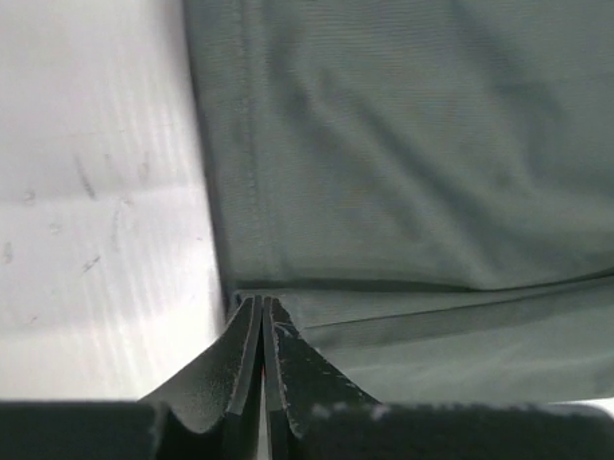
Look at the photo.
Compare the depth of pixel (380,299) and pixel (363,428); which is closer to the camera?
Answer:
pixel (363,428)
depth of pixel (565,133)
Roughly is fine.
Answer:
roughly 21 centimeters
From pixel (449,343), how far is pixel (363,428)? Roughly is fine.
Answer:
roughly 21 centimeters
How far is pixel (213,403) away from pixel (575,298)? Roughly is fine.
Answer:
roughly 21 centimeters
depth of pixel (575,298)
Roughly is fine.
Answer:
roughly 24 centimeters
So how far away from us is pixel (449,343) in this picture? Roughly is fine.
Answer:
roughly 23 centimeters
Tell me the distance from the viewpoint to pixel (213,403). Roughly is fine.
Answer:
roughly 8 centimeters
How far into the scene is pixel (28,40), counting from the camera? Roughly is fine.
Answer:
roughly 16 centimeters
